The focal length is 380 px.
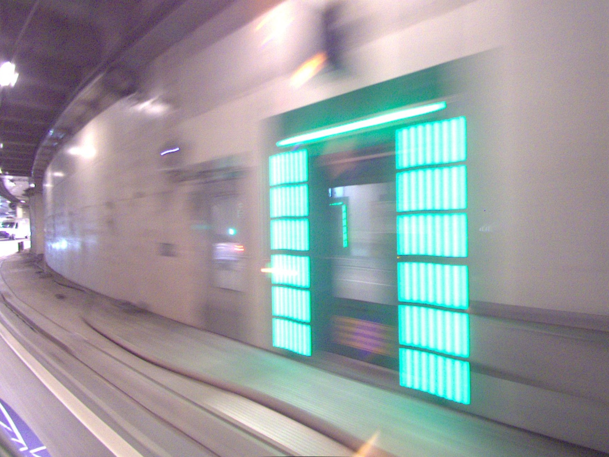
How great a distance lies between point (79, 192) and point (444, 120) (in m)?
10.2

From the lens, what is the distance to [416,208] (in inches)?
123

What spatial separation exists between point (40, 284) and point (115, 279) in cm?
523

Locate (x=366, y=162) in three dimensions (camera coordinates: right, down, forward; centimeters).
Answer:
(63, -66, 385)

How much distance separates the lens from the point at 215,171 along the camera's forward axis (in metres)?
4.96

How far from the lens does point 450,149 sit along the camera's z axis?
9.52 feet

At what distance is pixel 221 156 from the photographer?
4664 millimetres

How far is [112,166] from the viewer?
26.2ft

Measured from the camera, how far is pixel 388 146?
11.8 ft

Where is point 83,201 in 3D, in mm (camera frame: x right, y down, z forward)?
(-5779, -682, 9981)

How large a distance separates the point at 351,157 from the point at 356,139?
0.41m

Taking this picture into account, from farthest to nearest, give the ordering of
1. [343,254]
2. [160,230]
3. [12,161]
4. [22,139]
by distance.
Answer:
[12,161] → [22,139] → [160,230] → [343,254]

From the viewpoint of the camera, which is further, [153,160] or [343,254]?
[153,160]

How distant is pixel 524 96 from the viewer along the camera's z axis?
256 cm

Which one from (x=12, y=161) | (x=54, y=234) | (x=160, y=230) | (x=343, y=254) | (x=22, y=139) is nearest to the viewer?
(x=343, y=254)

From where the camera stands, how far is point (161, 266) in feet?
20.7

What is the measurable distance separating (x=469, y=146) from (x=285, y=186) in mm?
1979

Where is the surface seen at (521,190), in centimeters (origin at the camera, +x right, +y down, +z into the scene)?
(148, -25, 257)

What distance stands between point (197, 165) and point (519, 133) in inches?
149

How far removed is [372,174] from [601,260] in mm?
2024

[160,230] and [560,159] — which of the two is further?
[160,230]

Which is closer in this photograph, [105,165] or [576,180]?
[576,180]

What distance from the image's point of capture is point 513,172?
2.58m
